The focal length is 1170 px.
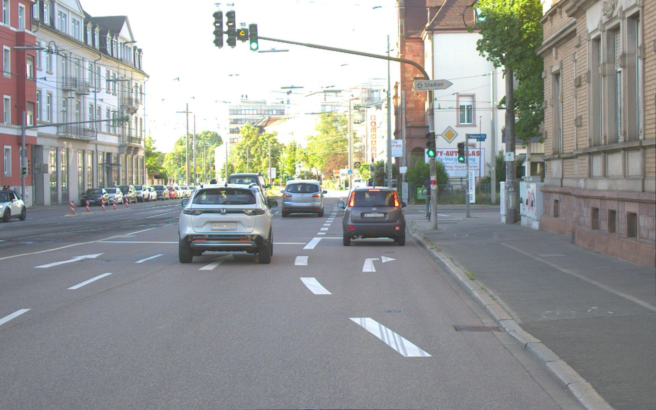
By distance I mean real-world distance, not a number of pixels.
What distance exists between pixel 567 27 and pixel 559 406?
2467cm

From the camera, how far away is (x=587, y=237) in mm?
25120

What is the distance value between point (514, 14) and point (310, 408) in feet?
95.9

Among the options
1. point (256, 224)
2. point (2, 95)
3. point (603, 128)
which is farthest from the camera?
point (2, 95)

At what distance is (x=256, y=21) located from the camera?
36.5 meters

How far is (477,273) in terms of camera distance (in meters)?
18.4

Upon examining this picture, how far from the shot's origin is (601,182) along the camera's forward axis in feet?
77.8

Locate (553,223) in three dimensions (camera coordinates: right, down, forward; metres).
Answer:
(6.46, 0.63, 33.16)

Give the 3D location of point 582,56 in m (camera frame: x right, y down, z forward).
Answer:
(6.36, -3.56, 29.03)

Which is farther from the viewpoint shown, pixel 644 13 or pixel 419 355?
pixel 644 13

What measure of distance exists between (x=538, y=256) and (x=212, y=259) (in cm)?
633

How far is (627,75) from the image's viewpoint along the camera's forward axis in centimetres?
2239

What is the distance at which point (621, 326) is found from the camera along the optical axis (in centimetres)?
1170

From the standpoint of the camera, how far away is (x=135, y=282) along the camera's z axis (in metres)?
17.8

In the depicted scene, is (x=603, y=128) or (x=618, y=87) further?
(x=603, y=128)

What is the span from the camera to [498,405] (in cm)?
807

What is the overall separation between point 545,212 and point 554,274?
1648 centimetres

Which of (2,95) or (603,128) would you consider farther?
(2,95)

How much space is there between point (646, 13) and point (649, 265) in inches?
177

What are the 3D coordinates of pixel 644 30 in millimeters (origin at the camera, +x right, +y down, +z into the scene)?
(5605, -2988, 20619)

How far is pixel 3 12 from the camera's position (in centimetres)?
7711

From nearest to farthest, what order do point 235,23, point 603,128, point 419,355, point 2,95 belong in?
point 419,355 < point 603,128 < point 235,23 < point 2,95

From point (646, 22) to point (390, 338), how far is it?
11437mm
